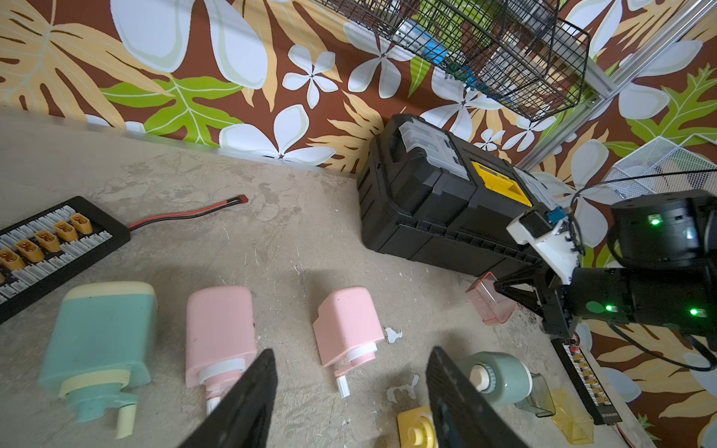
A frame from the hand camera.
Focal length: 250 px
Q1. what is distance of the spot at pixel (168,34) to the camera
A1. 33.9 centimeters

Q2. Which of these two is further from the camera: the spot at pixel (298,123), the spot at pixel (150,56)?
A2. the spot at pixel (298,123)

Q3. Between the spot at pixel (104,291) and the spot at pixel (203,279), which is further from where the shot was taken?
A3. the spot at pixel (203,279)

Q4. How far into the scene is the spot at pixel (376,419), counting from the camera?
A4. 30.1 centimeters

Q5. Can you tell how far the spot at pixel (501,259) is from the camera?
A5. 49.6 centimeters

